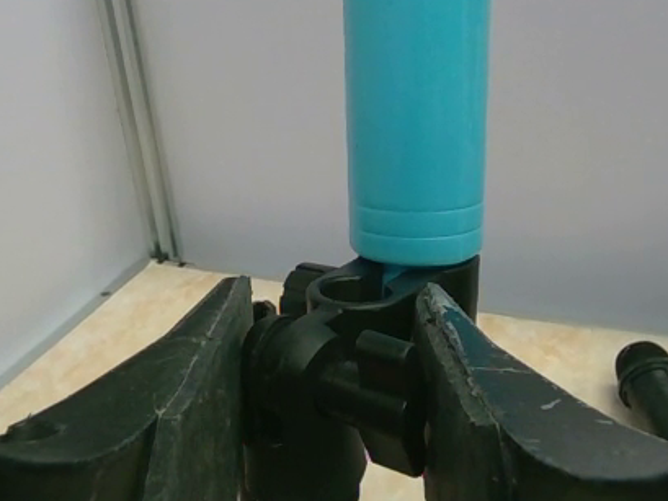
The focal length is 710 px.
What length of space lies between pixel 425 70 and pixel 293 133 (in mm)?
603

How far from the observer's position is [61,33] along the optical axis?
2.221 ft

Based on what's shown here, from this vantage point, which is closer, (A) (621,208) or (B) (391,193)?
(B) (391,193)

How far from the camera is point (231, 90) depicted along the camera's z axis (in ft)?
2.424

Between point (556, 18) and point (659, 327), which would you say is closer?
point (556, 18)

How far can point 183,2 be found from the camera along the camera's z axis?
70.8cm

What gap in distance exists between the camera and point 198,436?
3.64 inches

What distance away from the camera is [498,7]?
0.601m

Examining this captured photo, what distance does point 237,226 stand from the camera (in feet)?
2.705

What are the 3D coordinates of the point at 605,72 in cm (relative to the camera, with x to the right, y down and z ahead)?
(23.2, -15.2, 59.6)

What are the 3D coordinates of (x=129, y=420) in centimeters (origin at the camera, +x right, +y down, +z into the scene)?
(-2.3, 1.9, 8.0)

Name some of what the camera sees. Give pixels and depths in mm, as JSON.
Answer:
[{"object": "long cyan stick microphone", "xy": [415, 33], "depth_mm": 140}, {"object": "black plastic clip", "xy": [351, 381], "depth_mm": 124}]

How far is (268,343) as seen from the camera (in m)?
0.129

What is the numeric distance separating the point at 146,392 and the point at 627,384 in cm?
50.5

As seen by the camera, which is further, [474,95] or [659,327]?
[659,327]

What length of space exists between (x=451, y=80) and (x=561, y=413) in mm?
82

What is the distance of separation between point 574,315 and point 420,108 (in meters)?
0.622

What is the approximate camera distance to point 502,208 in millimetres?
690
